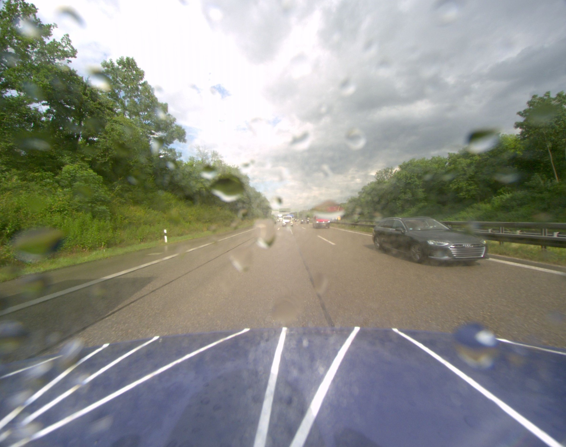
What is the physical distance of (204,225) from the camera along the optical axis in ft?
100

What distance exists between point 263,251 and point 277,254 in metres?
1.33

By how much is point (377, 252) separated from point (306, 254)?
319cm

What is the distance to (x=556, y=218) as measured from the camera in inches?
1007

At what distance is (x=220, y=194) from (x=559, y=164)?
63157 millimetres

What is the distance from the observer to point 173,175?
101 ft

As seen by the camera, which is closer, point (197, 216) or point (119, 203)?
point (119, 203)

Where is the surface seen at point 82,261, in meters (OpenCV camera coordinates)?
(-9.05, 1.74, 9.81)

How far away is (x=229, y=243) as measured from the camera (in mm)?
14725

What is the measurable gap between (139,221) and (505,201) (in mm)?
51792

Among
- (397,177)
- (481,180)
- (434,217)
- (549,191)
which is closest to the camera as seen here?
(549,191)

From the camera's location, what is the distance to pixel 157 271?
7.33 meters

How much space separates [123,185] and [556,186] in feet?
177

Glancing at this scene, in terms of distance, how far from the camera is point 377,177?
76934 mm

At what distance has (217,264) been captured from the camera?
821 cm

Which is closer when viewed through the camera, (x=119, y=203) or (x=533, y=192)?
(x=119, y=203)

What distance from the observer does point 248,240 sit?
1672cm

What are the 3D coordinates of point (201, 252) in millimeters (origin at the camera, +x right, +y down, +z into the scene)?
(-4254, 1518, 11287)

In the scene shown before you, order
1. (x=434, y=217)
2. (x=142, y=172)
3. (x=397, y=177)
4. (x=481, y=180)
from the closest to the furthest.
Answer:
(x=142, y=172), (x=481, y=180), (x=434, y=217), (x=397, y=177)

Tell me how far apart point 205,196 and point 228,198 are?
15908mm

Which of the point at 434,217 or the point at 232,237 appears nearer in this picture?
the point at 232,237

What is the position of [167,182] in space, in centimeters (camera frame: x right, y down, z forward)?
(-1688, -591, 3136)

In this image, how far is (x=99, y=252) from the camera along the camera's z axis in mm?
12789
